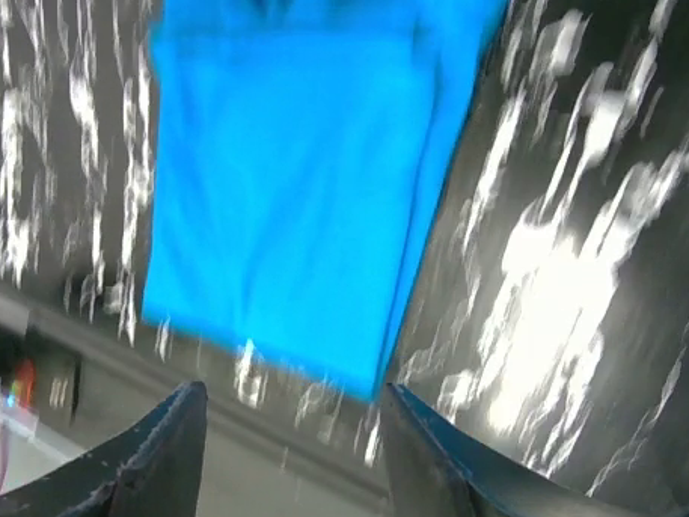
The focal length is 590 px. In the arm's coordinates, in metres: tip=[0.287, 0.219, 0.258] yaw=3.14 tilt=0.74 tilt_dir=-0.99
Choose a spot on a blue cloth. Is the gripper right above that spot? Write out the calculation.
Blue cloth: pixel (317, 68)
Going straight down, the gripper lands at: (476, 250)
Gap right in the image ≈ -0.091 m
Gap up in the image ≈ 0.106 m
Image right, in the arm's axes = (cos(yaw), sin(yaw)) = (cos(3.14), sin(3.14)) = (-1.000, 0.002)
Image up, in the arm's axes = (-sin(yaw), cos(yaw)) = (-0.002, -1.000)
Move = gap right * image right + gap up * image up = -0.091 * (-1.000, 0.002) + 0.106 * (-0.002, -1.000) = (0.091, -0.106) m
Goal = tip + move = (0.287, 0.219) + (0.091, -0.106) = (0.378, 0.113) m
Distance to move = sqrt(0.091^2 + (-0.106)^2) = 0.140 m
Lined up (within 0.02 m)? 0.140 >= 0.02, so no
